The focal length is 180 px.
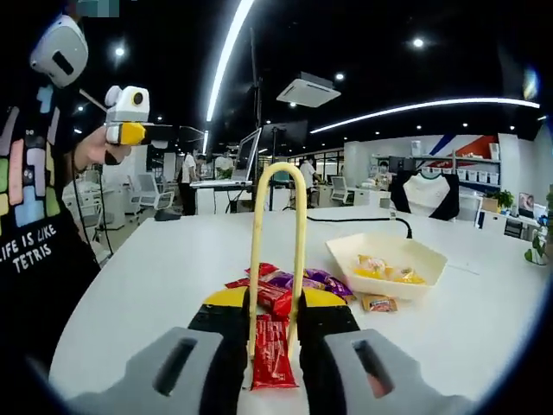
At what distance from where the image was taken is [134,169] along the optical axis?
3.477 meters

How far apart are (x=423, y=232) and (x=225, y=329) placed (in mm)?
623

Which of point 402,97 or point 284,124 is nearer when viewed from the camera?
point 284,124

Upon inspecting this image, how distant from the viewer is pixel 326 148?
572.1cm

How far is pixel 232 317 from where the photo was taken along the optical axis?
0.070 metres

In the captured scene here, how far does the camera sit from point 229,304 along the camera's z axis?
81 mm

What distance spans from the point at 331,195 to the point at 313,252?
3.814 m

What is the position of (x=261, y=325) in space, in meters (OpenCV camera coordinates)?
(-0.011, 0.101, 0.130)

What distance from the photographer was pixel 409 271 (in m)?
0.169

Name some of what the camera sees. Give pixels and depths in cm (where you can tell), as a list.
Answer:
- tray (389, 264)
- red packet (272, 350): 10.1 cm
- small orange packet (379, 303): 15.8 cm

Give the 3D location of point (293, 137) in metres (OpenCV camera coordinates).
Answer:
(0.207, -0.765, 1.899)

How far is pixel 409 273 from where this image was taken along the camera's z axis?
165 mm

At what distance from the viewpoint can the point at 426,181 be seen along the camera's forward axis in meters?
0.775

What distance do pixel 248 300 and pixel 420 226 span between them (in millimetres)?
699

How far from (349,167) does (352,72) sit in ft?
11.367

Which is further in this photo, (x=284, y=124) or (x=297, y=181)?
(x=284, y=124)

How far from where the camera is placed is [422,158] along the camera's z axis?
138.95 inches
